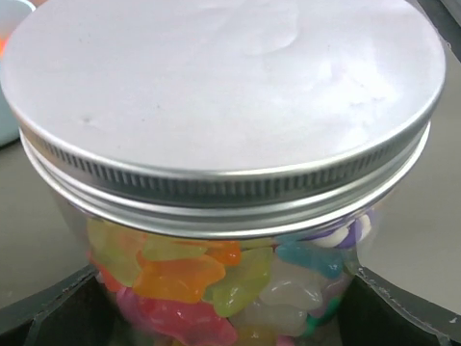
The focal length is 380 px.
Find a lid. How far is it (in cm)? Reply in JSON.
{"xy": [221, 107], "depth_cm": 6.3}
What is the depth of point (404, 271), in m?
0.15
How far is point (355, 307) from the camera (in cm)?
11.8
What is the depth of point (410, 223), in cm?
16.6
